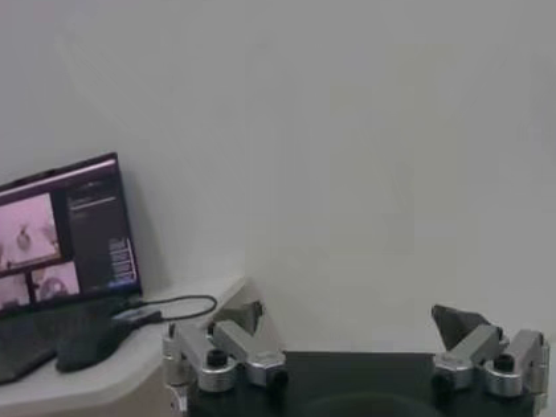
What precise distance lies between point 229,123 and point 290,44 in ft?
0.530

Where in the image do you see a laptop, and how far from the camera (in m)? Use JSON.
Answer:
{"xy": [45, 238], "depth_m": 0.829}

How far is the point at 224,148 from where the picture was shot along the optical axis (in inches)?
29.25

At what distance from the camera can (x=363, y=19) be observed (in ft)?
2.120

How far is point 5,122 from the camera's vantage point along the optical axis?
86.2cm

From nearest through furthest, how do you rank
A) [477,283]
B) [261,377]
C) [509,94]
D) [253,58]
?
1. [261,377]
2. [509,94]
3. [477,283]
4. [253,58]

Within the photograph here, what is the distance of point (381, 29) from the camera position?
640 mm

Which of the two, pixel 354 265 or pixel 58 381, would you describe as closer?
pixel 58 381

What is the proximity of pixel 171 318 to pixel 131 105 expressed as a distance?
38.5 centimetres

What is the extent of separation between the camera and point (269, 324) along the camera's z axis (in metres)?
0.764

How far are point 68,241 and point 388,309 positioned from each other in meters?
0.569

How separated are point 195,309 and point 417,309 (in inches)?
13.56

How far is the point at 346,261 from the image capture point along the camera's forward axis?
0.708 meters

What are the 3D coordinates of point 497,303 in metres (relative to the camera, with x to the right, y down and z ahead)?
(0.342, 0.149, 0.644)

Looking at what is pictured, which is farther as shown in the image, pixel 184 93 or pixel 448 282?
pixel 184 93

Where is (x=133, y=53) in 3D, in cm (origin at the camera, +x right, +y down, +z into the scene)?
(-24.3, -26.2, 76.8)

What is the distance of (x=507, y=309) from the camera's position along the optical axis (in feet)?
2.100

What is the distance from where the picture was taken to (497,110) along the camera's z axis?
1.992 feet
